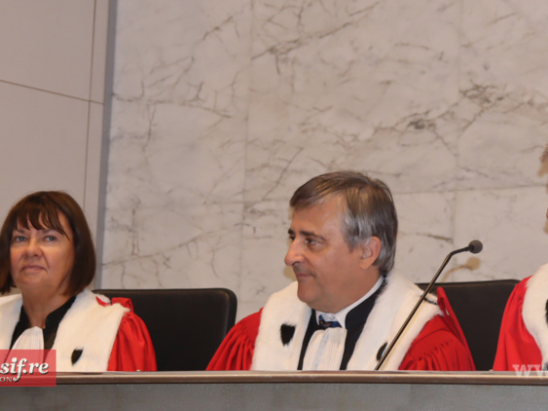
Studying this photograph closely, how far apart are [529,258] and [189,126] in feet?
6.44

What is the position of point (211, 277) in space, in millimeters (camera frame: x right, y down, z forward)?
(-308, 355, 5194)

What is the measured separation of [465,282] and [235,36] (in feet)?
7.75

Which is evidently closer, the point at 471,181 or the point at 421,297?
the point at 421,297

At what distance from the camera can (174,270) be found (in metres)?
5.30

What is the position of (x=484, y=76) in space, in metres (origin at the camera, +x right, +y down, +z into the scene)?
(0.91, -0.56, 4.47)

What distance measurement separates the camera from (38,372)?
2.09m

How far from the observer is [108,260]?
5.52 metres

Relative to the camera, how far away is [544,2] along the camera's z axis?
171 inches

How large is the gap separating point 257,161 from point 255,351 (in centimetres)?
183

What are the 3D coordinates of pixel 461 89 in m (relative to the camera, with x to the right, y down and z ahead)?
(0.82, -0.51, 4.53)

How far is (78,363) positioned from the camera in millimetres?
3642

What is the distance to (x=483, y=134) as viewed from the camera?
14.6ft

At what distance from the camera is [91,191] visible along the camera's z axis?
18.1 ft

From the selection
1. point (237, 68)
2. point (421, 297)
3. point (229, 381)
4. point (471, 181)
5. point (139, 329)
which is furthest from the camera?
point (237, 68)

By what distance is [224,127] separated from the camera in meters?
5.25

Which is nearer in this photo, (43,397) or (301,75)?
(43,397)

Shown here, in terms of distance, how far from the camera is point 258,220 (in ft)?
16.7

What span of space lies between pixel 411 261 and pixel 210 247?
3.66 ft

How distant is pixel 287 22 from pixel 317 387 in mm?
3609

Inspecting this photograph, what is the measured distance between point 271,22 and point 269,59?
19cm

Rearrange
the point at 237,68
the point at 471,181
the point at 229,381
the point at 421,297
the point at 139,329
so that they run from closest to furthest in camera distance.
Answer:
the point at 229,381 → the point at 421,297 → the point at 139,329 → the point at 471,181 → the point at 237,68

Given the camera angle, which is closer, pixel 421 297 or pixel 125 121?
pixel 421 297
